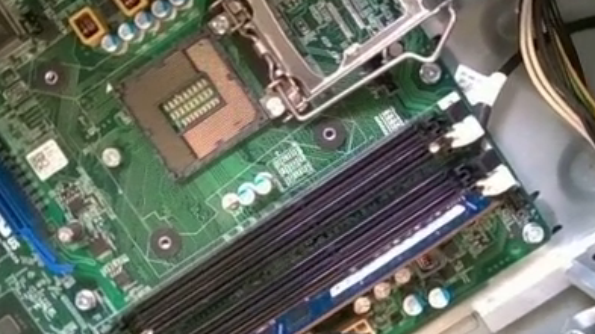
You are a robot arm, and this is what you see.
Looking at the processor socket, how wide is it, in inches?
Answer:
About 1.6 inches.
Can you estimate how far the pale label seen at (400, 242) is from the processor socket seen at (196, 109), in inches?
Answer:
My estimate is 3.5 inches.
